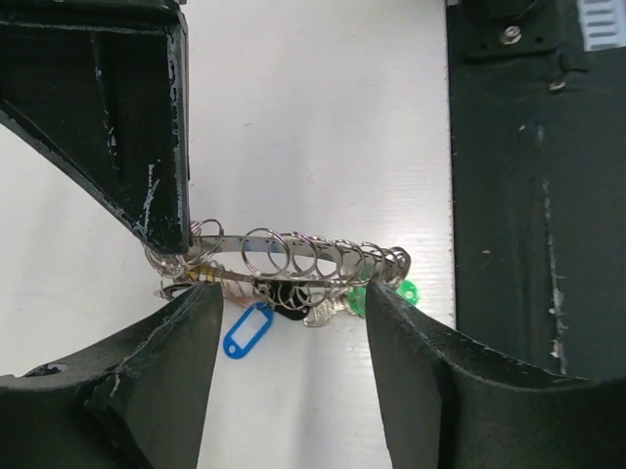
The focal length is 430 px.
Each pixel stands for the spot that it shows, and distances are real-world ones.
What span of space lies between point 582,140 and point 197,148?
302mm

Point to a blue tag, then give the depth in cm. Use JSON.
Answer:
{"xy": [247, 331], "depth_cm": 31.6}

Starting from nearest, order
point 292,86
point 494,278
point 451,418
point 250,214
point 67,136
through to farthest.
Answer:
point 451,418 < point 67,136 < point 494,278 < point 250,214 < point 292,86

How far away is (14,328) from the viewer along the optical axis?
0.36 meters

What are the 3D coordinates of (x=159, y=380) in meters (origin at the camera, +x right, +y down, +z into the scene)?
(-0.031, 0.030, 0.085)

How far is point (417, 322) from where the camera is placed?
104mm

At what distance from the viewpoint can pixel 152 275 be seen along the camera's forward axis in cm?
34.9

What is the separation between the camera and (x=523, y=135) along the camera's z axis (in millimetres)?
316

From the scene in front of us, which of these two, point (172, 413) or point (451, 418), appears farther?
point (172, 413)

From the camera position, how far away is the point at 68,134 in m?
0.13

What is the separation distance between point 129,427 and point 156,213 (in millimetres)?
93

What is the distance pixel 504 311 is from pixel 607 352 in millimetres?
62

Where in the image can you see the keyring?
[296,256]

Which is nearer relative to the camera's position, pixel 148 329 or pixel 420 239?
pixel 148 329

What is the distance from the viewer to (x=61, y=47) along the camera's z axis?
0.398ft

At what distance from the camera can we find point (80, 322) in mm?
350

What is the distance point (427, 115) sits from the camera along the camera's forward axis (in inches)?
13.27

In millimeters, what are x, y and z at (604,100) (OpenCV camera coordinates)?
(208, -96, 311)

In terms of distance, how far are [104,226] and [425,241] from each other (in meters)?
0.28
